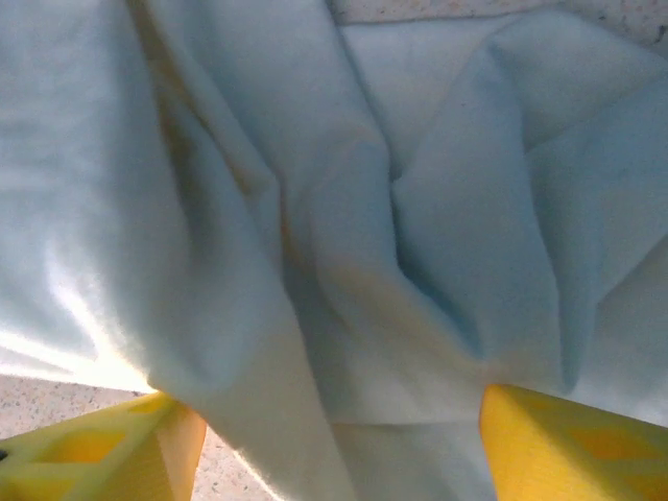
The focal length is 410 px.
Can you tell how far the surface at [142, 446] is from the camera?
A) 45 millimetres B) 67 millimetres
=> B) 67 millimetres
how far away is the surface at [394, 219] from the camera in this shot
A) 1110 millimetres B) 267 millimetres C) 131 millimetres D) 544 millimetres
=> C) 131 millimetres
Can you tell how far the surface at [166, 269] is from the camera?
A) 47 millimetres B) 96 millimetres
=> B) 96 millimetres
